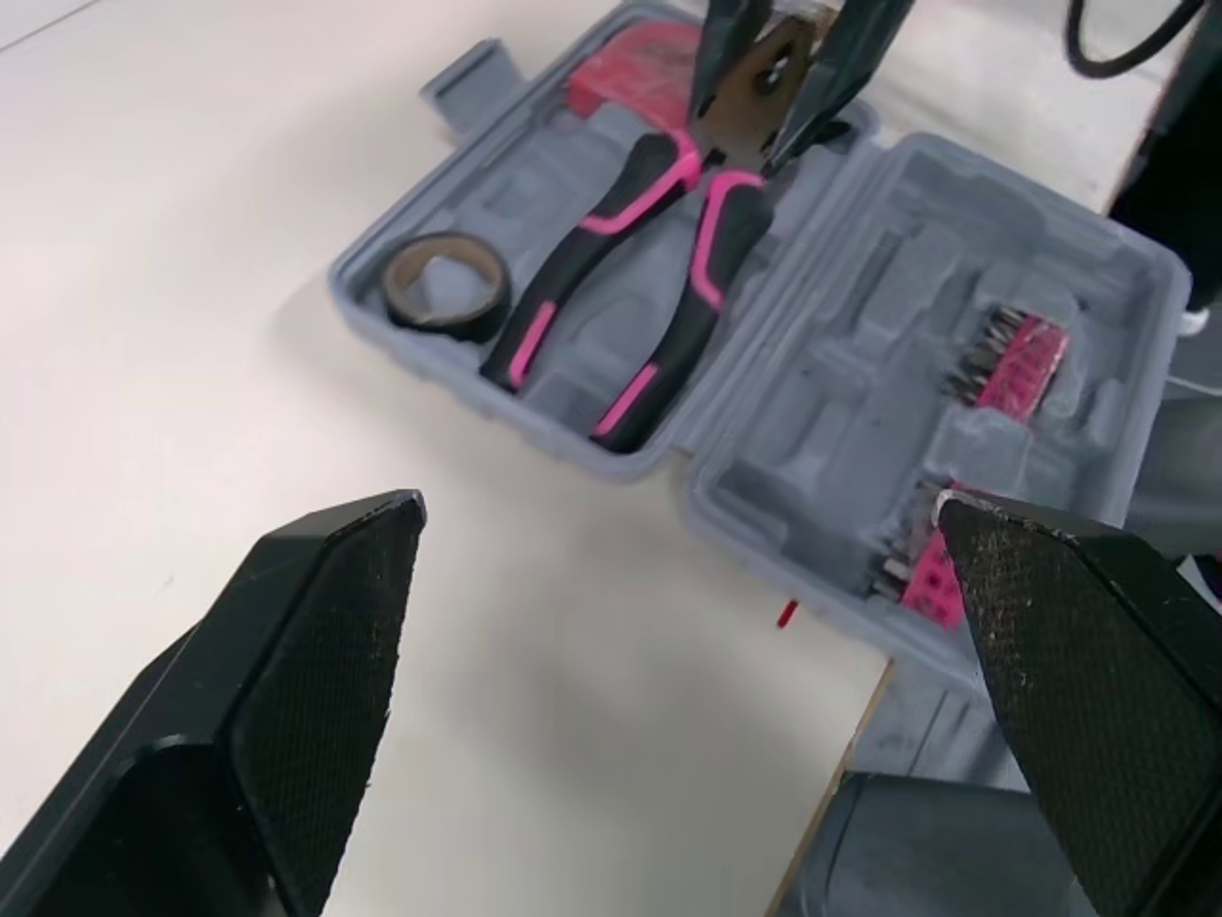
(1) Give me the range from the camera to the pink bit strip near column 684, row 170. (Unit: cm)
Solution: Roughly 23.7 cm from the viewpoint.
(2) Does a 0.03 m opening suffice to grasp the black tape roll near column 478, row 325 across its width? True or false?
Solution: False
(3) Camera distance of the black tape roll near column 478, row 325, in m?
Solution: The black tape roll near column 478, row 325 sits about 0.239 m away.
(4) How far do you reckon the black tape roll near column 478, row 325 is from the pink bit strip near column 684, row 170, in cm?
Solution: Straight line: 8.2 cm.
